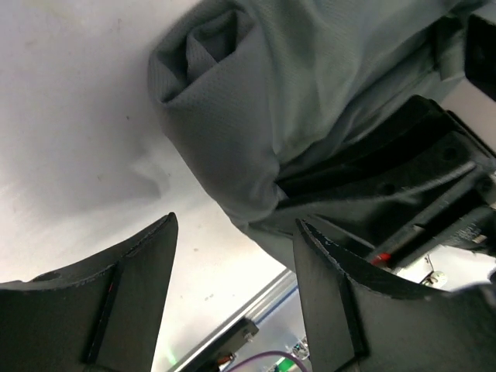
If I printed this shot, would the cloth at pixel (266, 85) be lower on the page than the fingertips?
no
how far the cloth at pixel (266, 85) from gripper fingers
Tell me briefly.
approx 7 cm
